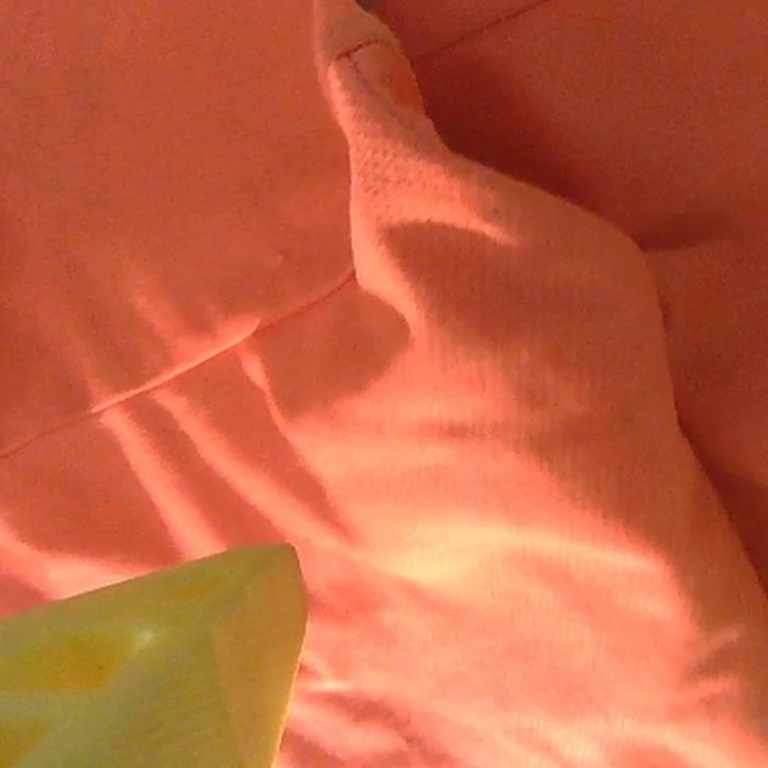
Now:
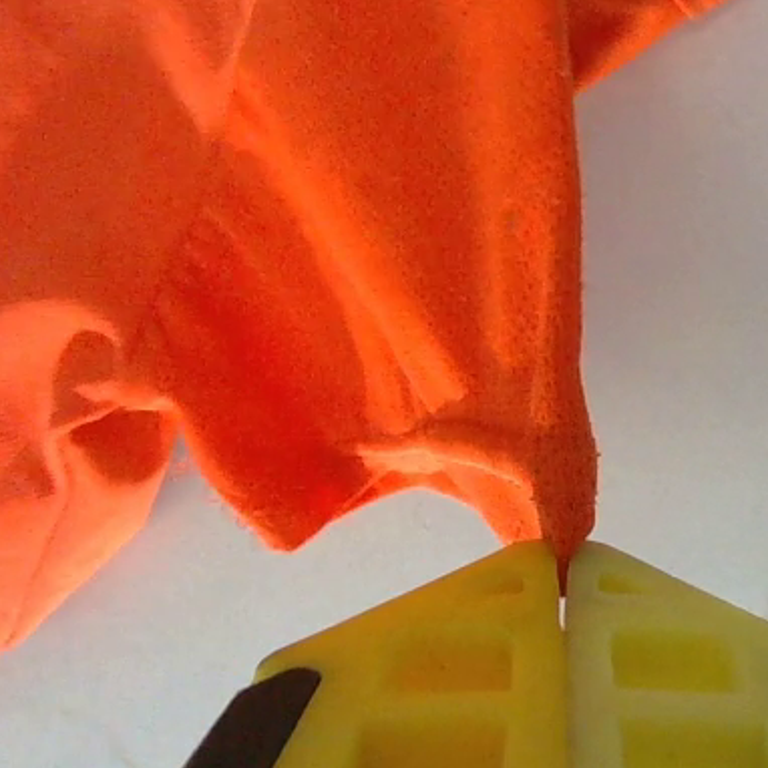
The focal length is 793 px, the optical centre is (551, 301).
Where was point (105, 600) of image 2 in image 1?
[10, 249]
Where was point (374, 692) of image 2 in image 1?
on the gripper
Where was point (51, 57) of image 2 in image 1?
out of view
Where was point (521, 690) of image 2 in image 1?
on the gripper
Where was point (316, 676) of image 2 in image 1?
on the gripper
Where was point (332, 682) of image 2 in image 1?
on the gripper
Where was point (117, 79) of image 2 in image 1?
out of view
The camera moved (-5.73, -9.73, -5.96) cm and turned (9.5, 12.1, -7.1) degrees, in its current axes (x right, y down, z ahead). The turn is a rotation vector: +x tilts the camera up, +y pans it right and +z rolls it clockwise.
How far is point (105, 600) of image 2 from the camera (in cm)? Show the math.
In image 1: (10, 249)
Lens distortion: small
With the camera's turn undone = (10, 249) rotated by (-9.5, -12.1, 7.1) degrees = (-273, 293)
Shift in x = -273 - 105 = -378 px
Pixels from centre = -273 - 551 = -824 px
Depth = (focal length * move right - pixels from centre * move ahead) / shift = (793 * (-5.73) - (-824) * (-5.96)) / (-378) = (-4543.89 - 4911.04) / (-378) = -9454.93 / (-378) = 25.0 cm
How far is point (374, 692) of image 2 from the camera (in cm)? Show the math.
In image 1: it moves with the camera, so can't triangulate
Depth ~ 6.2 cm
